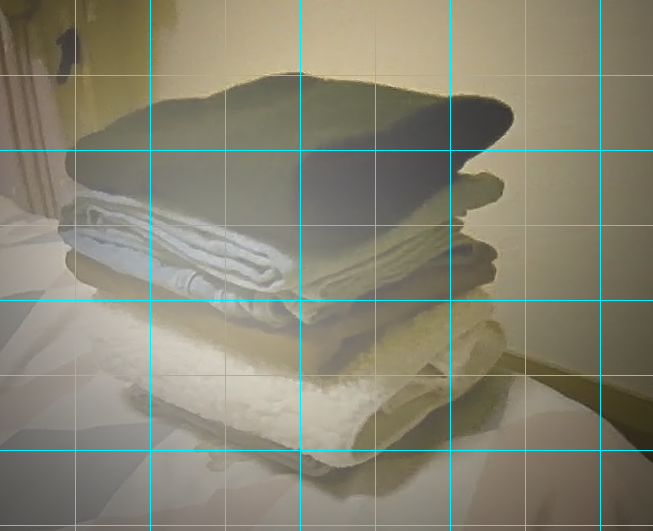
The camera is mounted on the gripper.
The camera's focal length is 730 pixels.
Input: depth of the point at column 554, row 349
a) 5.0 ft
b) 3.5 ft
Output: a)
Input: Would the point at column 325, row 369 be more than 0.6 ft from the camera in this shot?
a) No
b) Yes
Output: b)
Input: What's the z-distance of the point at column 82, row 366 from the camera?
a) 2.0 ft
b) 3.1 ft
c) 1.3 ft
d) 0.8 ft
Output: a)
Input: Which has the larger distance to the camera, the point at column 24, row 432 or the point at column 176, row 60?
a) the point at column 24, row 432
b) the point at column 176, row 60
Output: b)
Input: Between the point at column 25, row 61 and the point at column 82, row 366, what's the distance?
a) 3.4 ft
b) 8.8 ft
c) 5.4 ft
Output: c)
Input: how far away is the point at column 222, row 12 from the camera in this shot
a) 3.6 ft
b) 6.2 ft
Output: b)
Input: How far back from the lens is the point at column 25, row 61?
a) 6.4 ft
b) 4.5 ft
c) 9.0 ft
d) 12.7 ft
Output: a)
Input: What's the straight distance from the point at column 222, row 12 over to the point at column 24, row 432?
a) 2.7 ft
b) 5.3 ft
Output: b)
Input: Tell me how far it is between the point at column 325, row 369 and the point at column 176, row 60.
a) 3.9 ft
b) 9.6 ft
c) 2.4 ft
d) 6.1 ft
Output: d)
